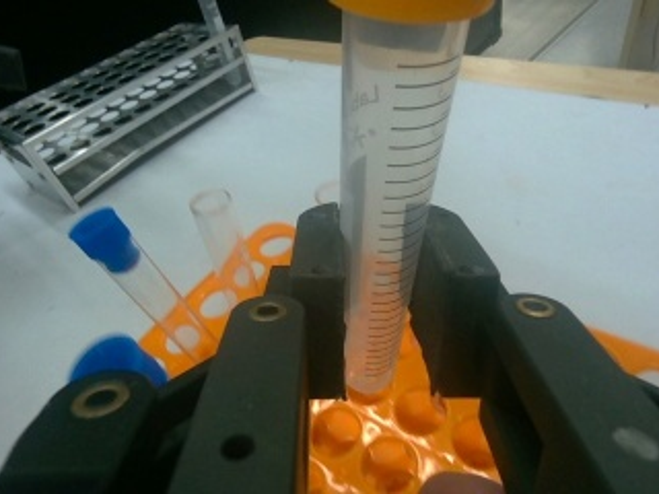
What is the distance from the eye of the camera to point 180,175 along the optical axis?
418 mm

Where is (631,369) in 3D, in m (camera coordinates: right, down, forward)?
(0.105, 0.043, 0.152)

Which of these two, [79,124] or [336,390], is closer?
[336,390]

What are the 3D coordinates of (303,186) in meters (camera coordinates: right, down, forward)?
(-0.021, -0.049, 0.364)

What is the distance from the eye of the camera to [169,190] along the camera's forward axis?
0.402m

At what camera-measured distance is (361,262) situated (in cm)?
8.7

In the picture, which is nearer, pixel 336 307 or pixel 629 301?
pixel 336 307

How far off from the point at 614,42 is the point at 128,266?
2.377 m

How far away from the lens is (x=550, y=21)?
220.9cm

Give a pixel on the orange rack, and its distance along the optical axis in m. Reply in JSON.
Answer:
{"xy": [402, 422], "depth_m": 0.158}

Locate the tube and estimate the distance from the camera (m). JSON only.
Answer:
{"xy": [400, 196], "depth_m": 0.075}

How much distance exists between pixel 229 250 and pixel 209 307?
62 millimetres

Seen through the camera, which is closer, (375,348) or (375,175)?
(375,175)

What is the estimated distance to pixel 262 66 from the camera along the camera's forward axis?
1.890ft

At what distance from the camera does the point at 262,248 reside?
0.251 metres

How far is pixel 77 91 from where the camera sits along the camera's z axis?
1.386 feet

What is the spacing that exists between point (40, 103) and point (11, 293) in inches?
7.42

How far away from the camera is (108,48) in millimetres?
843

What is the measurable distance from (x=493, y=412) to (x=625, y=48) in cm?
169.5
